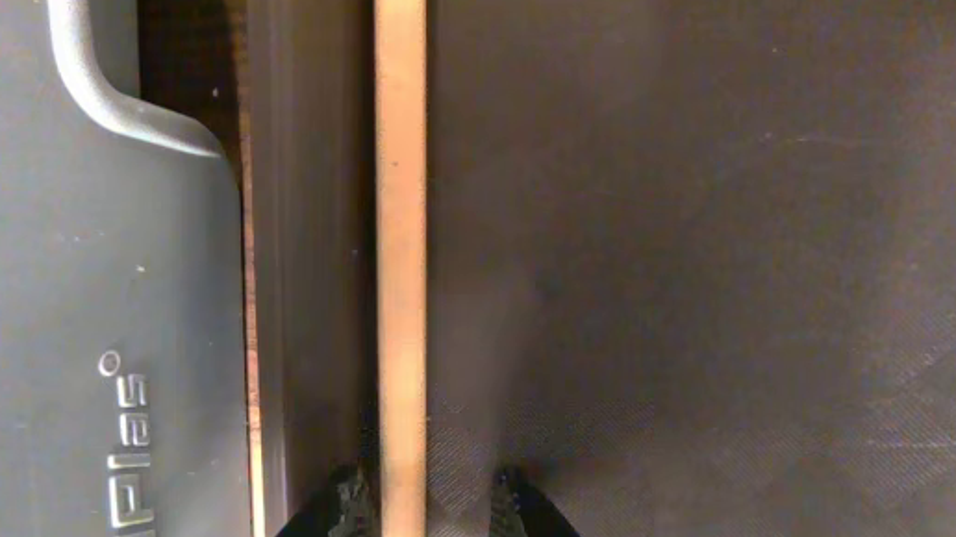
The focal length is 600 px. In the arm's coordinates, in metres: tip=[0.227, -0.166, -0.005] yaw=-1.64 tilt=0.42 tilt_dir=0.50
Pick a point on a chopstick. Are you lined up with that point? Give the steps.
Chopstick: pixel (402, 232)
Going straight down, the gripper lands at: (423, 486)
Gap right in the picture ≈ -0.004 m
Gap up in the picture ≈ 0.042 m
Picture right, in the arm's axes = (cos(yaw), sin(yaw)) = (cos(-1.64), sin(-1.64)) = (-0.069, -0.998)
Picture up, in the arm's axes = (-sin(yaw), cos(yaw)) = (0.998, -0.069)
Move = gap right × picture right + gap up × picture up = -0.004 × (-0.069, -0.998) + 0.042 × (0.998, -0.069) = (0.042, 0.001) m
Goal = tip + move = (0.227, -0.166) + (0.042, 0.001) = (0.269, -0.165) m
Distance to move = √(0.042² + 0.001²) = 0.042 m
Lined up (within 0.02 m)? 0.042 ≥ 0.02, so no
